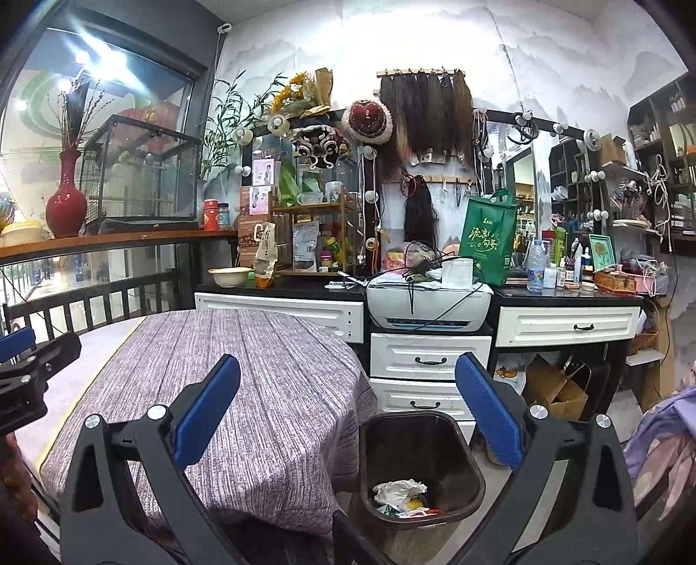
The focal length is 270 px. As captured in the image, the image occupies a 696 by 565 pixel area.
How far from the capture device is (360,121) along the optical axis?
97.4cm

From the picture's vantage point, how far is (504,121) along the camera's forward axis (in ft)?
3.227

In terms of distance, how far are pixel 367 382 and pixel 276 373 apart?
0.169 meters

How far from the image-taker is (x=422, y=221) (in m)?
1.137

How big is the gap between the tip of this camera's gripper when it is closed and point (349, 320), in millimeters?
789

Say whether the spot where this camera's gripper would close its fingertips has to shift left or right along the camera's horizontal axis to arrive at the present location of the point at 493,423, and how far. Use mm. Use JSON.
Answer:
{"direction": "right", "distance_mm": 48}

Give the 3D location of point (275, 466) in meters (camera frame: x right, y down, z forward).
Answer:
(-0.075, 0.187, 0.215)

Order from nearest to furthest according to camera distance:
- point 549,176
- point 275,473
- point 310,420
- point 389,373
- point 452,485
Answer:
point 275,473, point 310,420, point 452,485, point 389,373, point 549,176

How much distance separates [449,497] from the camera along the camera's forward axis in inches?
16.03

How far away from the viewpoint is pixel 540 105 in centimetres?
93.3

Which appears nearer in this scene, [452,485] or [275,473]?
[275,473]

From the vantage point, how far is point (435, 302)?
0.799m

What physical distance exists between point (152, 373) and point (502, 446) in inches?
20.49

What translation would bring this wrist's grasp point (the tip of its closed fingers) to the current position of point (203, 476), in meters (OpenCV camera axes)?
(-0.145, 0.156, 0.053)

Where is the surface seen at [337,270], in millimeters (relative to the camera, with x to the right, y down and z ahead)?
(-50, -49, 1140)

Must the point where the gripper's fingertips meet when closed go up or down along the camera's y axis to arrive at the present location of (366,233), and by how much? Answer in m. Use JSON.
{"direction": "up", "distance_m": 0.253}

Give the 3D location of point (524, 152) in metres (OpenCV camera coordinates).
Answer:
(0.880, -0.649, 1.022)

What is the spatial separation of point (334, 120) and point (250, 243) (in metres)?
0.759

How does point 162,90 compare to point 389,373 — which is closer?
point 389,373

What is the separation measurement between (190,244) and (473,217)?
62.31 inches

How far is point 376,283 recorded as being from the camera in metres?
0.863

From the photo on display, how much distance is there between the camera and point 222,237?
4.314ft

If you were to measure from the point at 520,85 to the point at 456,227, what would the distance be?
0.964 metres

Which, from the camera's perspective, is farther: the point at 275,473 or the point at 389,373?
the point at 389,373

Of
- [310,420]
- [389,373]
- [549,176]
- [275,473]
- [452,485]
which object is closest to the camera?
[275,473]

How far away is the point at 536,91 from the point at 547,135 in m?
0.293

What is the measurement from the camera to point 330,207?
1.064m
